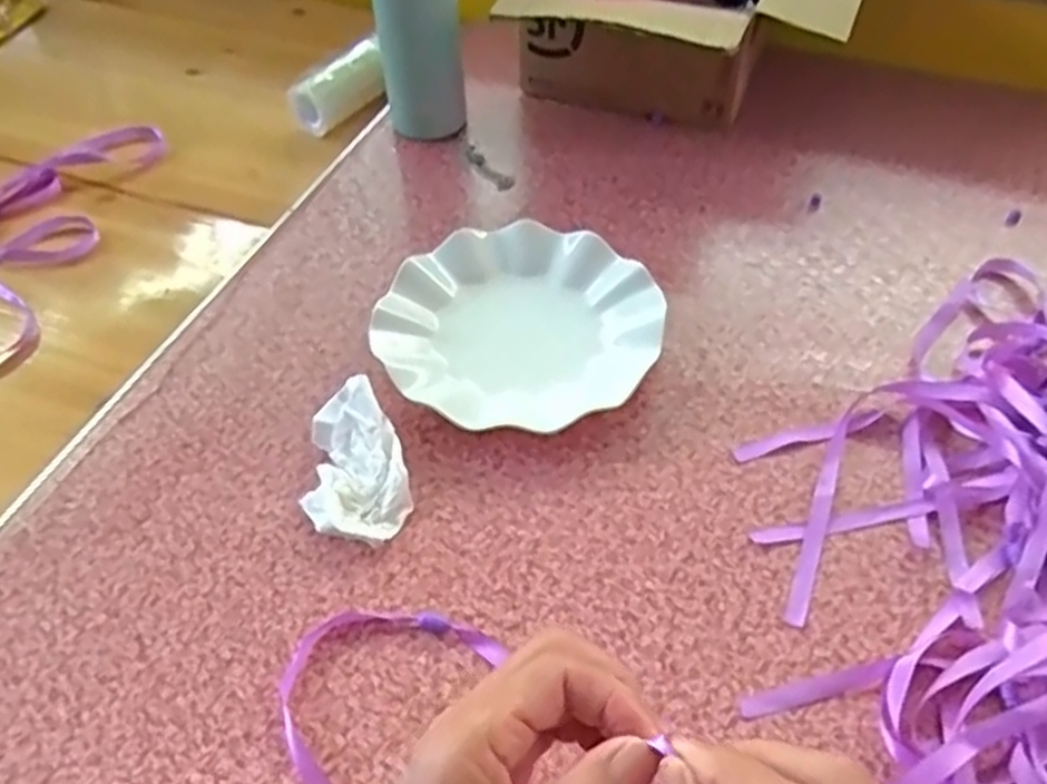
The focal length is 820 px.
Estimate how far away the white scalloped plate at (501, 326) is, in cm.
55.2
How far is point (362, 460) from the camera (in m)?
0.467
